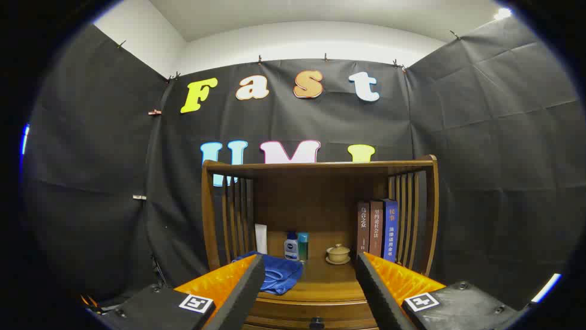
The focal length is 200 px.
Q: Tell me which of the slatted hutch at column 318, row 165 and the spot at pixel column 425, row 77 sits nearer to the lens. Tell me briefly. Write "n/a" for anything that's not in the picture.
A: The closer one is the slatted hutch at column 318, row 165.
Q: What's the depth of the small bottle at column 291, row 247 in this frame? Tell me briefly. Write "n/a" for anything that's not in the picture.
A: Depth: 660 mm.
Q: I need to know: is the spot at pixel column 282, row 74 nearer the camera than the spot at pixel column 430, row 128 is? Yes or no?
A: no
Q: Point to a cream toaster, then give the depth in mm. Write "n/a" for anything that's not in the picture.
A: n/a
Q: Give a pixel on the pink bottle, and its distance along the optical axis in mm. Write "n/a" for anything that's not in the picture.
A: n/a
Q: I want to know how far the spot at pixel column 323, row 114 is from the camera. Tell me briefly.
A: That's 1206 mm.
